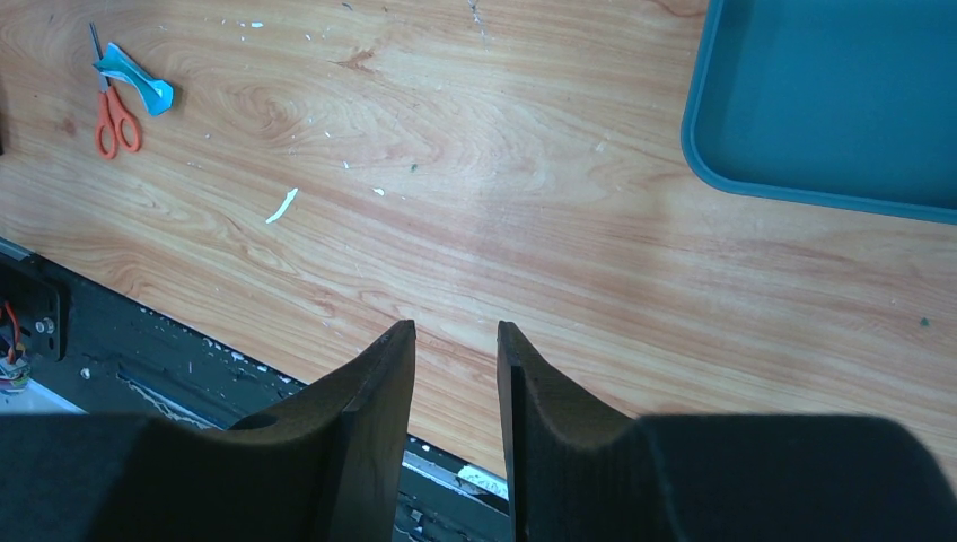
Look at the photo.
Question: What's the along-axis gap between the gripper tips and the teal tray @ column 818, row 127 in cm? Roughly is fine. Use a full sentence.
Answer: The forward distance from the fingertips along the gripper's axis to the teal tray @ column 818, row 127 is 8 cm.

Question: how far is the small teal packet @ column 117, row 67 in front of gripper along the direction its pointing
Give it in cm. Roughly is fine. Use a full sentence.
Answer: The forward distance from the fingertips along the gripper's axis to the small teal packet @ column 117, row 67 is 23 cm.

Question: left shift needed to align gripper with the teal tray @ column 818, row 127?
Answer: No.

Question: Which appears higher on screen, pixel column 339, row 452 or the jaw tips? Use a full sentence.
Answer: The jaw tips are higher in the camera image.

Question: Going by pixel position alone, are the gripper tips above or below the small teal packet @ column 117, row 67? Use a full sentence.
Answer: The gripper tips appear below the small teal packet @ column 117, row 67 in the camera image.

